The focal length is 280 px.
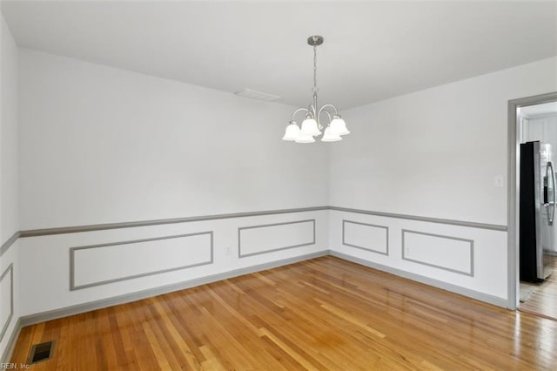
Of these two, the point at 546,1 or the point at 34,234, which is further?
the point at 34,234

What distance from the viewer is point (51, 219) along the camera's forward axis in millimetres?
2818

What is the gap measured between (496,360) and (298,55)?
10.0 ft

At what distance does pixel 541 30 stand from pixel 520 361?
263cm

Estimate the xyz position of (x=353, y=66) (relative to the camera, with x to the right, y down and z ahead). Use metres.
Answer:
(0.81, -1.27, 3.05)

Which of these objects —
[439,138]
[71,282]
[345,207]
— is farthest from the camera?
[345,207]

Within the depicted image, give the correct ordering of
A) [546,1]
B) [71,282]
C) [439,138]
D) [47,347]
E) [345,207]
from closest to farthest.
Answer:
[546,1] → [47,347] → [71,282] → [439,138] → [345,207]

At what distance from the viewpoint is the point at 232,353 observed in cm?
230

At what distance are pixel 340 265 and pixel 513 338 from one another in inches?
92.9

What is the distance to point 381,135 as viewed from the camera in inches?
172

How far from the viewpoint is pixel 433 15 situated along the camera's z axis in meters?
2.10

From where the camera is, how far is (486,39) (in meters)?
2.45

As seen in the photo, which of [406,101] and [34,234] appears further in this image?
[406,101]

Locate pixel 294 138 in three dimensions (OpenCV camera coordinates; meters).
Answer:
(0.14, -0.40, 2.43)

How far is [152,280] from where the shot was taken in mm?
3398

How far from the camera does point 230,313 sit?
2.98 meters

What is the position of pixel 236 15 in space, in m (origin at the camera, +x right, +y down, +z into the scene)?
(-0.31, -1.26, 2.11)

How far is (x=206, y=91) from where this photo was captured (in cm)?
379

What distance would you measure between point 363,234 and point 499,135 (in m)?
2.28

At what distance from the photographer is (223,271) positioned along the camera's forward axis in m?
3.96

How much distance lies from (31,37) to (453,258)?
4960 millimetres

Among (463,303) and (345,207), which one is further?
(345,207)

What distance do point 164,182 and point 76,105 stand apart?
118cm
